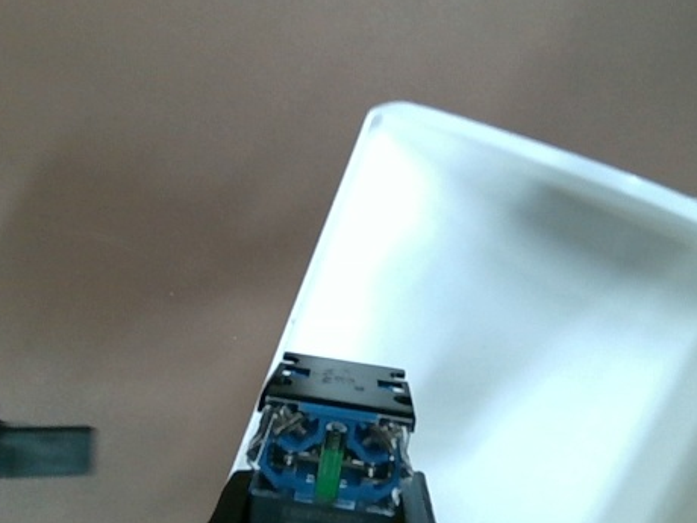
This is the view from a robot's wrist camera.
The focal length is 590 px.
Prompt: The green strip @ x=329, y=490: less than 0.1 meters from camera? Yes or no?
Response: no

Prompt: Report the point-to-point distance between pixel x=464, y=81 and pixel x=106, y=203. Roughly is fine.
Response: Around 0.27 meters.

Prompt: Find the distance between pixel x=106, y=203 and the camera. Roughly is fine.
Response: Somewhere near 0.43 meters.

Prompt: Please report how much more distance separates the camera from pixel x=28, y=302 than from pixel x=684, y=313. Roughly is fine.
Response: Depth difference is 0.25 meters.

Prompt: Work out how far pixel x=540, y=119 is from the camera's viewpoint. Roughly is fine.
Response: Close to 0.41 meters.

